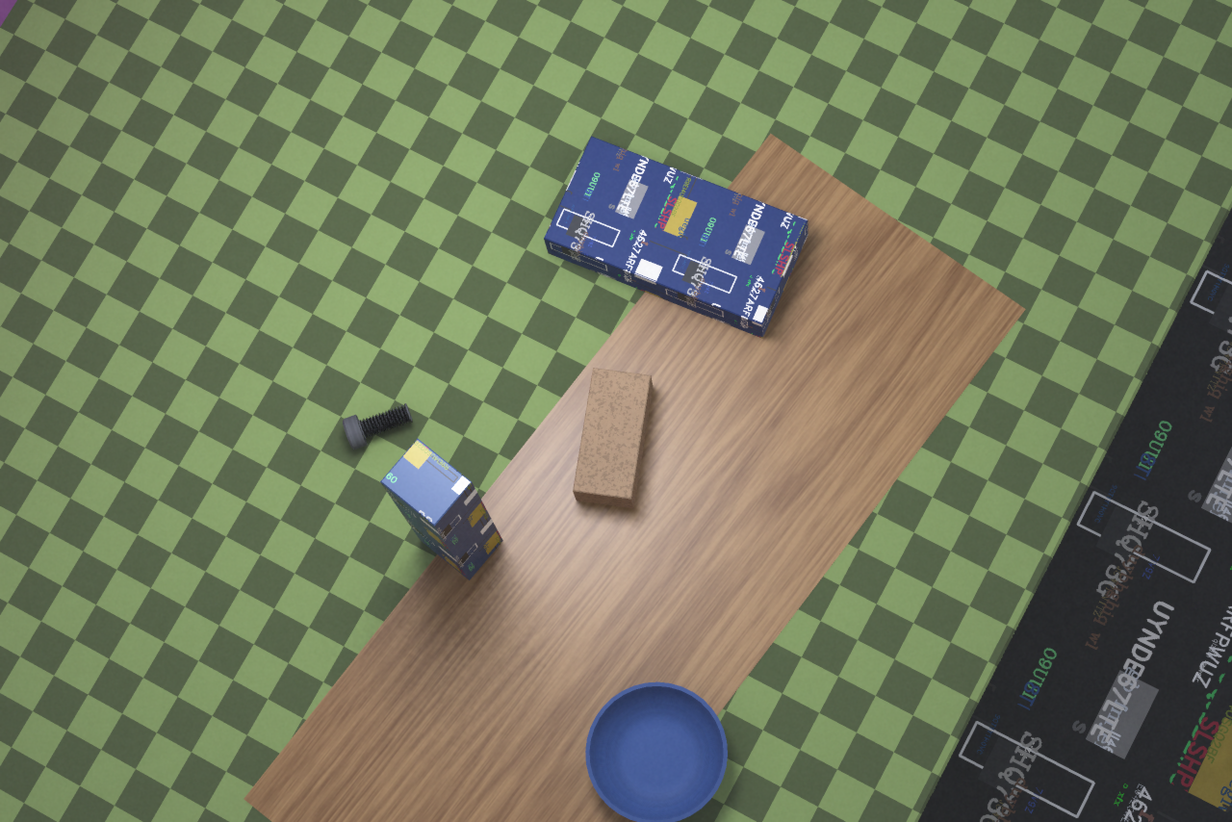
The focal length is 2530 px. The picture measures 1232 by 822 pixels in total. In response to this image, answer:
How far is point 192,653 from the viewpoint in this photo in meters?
1.890

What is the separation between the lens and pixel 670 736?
1.844 metres

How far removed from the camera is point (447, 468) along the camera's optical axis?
171.5 cm

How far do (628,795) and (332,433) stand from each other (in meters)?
0.358

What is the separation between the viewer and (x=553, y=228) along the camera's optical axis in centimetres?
191.7

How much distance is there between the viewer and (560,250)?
192.9 cm

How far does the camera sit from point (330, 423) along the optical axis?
1929 mm

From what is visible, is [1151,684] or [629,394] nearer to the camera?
[629,394]

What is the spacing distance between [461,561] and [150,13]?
21.22 inches

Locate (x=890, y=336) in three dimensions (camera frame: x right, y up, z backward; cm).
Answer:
(20.8, 5.7, -191.6)

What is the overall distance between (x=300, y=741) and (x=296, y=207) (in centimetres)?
41.9

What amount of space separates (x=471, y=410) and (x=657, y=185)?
0.730 feet

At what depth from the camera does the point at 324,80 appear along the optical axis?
200.3 centimetres

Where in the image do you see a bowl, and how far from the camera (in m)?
(656, 753), 1.842 m

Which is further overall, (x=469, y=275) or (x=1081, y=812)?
(x=1081, y=812)

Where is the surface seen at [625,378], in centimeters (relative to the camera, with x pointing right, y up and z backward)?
(0.7, 2.4, -188.7)

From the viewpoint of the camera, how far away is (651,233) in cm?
191.1

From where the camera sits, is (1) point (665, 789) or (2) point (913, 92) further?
(2) point (913, 92)
